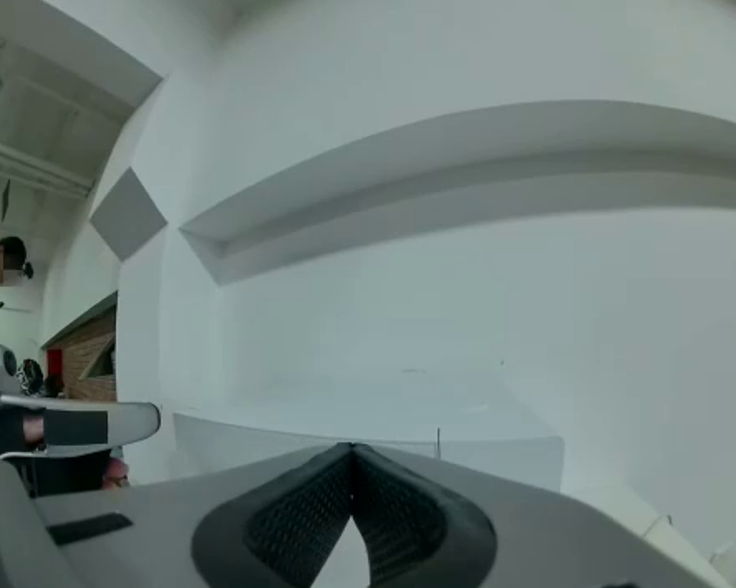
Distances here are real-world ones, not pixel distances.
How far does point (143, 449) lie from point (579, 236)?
48.75 inches

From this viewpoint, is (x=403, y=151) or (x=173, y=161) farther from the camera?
(x=173, y=161)

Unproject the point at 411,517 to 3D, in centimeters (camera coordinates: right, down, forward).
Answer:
(1.6, 7.6, 6.6)

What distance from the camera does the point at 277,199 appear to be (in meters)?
0.603

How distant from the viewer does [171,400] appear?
510mm

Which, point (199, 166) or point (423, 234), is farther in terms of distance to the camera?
point (199, 166)

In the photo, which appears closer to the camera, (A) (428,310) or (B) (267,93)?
(A) (428,310)

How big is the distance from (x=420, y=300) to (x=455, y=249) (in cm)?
13.2

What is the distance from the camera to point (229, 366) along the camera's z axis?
65.9 centimetres

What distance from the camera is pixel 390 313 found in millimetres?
532

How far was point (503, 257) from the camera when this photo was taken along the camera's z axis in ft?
1.566

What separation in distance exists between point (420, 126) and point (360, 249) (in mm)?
288

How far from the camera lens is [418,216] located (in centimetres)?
55.5

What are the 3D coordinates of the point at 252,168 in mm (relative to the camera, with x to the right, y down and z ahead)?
(-270, -304, 537)

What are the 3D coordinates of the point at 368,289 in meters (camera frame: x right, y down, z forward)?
(0.002, -0.011, 0.561)

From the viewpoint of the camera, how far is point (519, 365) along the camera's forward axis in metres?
0.426

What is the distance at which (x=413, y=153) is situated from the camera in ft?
1.630

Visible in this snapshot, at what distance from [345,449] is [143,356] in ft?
2.524

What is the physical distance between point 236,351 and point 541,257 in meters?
0.797

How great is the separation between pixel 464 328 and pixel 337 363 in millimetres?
287

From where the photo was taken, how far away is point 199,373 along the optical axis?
605 millimetres
